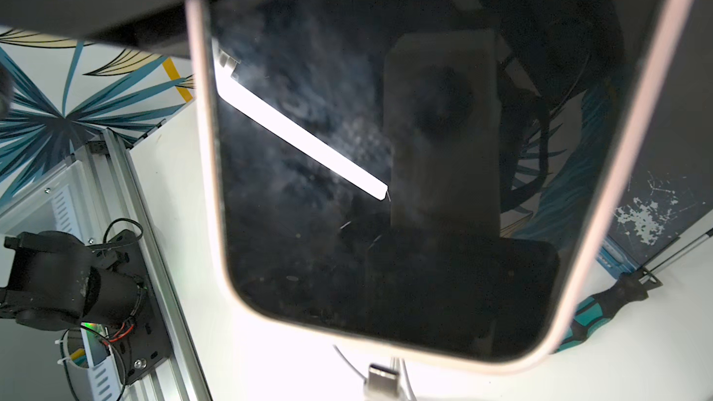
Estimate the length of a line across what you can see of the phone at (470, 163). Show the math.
Actual span ≈ 7.8 cm
Opposite edges: (203, 163), (633, 163)
Span in the image = 633 - 203 = 430 px
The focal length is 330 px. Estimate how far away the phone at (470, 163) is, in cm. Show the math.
Depth = focal length * actual span / span in the image = 330 * 7.8 / 430 = 6.0 cm
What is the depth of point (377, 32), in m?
0.060
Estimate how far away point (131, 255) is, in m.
0.466
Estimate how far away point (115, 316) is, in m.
0.413
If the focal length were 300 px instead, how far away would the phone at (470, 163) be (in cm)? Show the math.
Depth = focal length * actual span / span in the image = 300 * 7.8 / 430 = 5.4 cm
